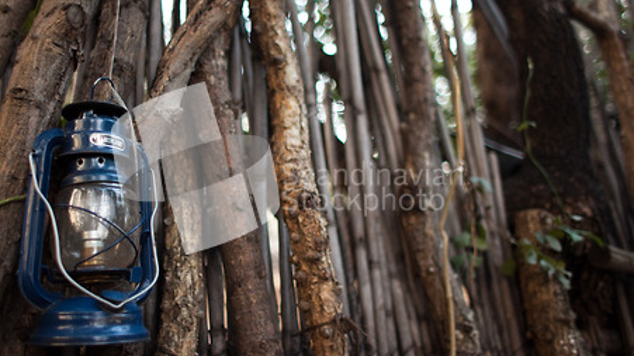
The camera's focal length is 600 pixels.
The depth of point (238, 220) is 31.6 in.
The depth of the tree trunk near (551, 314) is 39.5 in.
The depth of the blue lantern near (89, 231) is 23.8 in.
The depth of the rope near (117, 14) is 31.3 in.
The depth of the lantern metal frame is 23.2 in.
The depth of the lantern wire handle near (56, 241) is 22.2 in.
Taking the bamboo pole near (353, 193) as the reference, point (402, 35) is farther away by 5.9 in.
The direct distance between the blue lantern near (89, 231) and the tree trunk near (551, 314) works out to 30.6 in.
